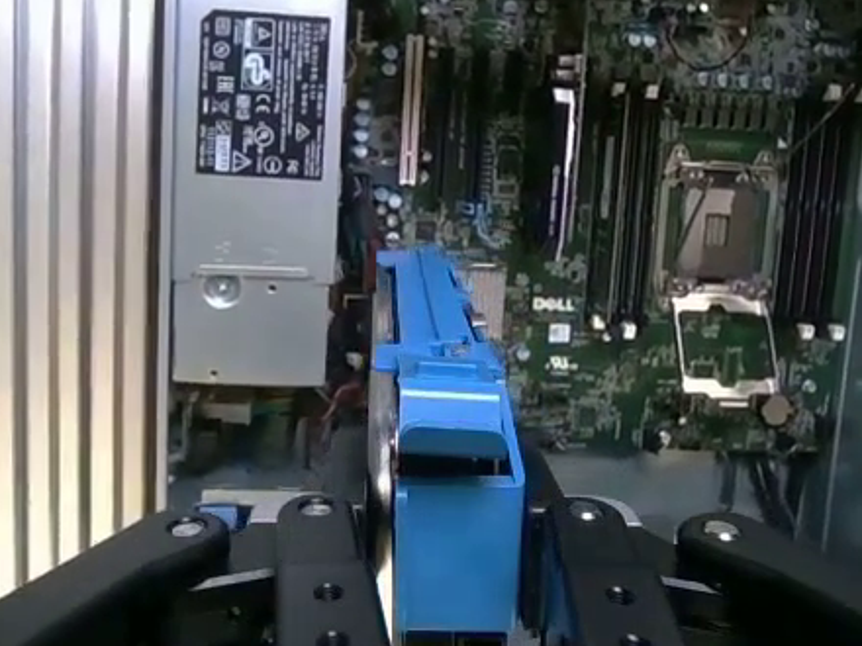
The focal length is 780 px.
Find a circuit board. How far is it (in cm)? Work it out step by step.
Position in the image: (614, 143)
Endpoints: (358, 192), (849, 210)
Size in the image = √((849 − 358)² + (210 − 192)²) = 491 px
Real size ≈ 30.9 cm
Distance from the camera = focal length × real size ÷ size in the image = 780 × 30.9 ÷ 491 = 49.1 cm
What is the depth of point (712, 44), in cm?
46.4
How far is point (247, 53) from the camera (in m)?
0.304
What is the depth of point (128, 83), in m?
0.469
